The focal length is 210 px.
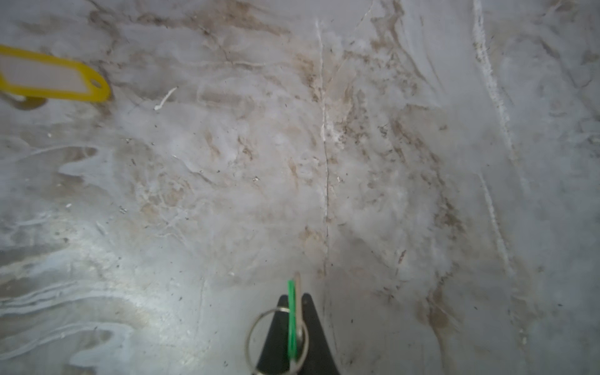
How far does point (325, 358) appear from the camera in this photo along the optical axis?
6.1cm

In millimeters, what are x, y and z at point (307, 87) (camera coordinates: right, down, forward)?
(8, -64, 146)

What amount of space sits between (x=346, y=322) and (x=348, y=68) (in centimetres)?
15.9

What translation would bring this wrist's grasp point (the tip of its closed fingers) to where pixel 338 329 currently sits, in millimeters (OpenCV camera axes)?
(27, 30, 31)

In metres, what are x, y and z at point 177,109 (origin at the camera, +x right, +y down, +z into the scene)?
(-0.074, -0.045, 0.132)

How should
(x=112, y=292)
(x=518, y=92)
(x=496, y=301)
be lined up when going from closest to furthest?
(x=112, y=292)
(x=496, y=301)
(x=518, y=92)

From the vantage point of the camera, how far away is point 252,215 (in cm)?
12.9

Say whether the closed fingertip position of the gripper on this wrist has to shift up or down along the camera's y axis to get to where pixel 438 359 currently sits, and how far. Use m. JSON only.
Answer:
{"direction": "down", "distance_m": 0.051}

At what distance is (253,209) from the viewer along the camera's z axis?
0.129 meters

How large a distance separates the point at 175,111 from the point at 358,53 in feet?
0.437

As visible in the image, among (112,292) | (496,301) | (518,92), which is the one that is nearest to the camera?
(112,292)

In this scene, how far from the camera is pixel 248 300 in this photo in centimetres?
12.1

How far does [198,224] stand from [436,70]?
0.200 meters

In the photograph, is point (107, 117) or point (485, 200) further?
point (485, 200)

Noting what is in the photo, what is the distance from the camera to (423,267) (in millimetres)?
138

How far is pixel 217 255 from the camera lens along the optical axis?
0.404ft

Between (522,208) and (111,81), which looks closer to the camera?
(111,81)

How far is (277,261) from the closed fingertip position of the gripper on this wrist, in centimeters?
3.5

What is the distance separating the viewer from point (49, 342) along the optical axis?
10.7 cm

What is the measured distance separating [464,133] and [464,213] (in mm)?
56

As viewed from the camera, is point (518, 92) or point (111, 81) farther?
point (518, 92)

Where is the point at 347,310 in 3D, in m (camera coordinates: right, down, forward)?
(0.032, 0.071, 0.128)

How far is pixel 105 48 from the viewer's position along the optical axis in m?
0.132

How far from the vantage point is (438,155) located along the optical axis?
15.2cm

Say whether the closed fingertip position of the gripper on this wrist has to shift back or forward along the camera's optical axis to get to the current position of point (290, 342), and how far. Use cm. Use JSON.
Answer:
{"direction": "back", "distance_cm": 2.4}

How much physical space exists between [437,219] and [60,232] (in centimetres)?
22.8

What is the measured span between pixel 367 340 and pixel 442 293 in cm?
5.8
